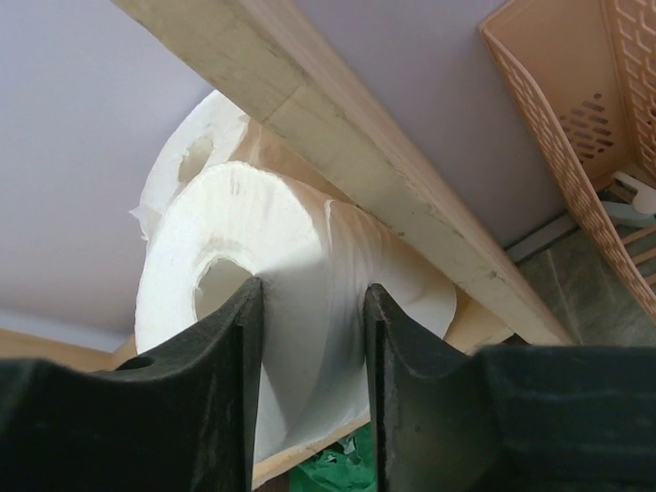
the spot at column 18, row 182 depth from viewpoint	29.8 centimeters
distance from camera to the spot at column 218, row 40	7.3 centimeters
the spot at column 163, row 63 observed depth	26.9 centimeters
